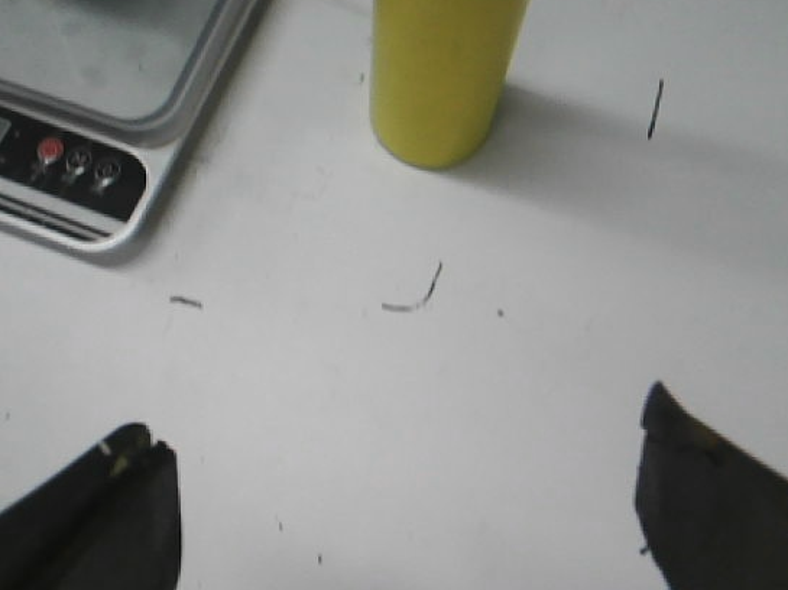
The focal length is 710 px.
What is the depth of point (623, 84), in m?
0.394
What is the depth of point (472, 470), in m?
0.314
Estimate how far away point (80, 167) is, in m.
0.334
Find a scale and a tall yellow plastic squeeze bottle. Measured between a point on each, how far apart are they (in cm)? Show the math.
Scale: pixel (70, 91), depth ≈ 33.1 cm
Tall yellow plastic squeeze bottle: pixel (448, 0), depth ≈ 25.8 cm
Difference in the image plane ≈ 16.9 cm
Depth difference = 33.1 - 25.8 = 7.3 cm
Total distance = sqrt(difference in the image plane^2 + depth difference^2) = sqrt(16.9^2 + 7.3^2) = 18.4 cm
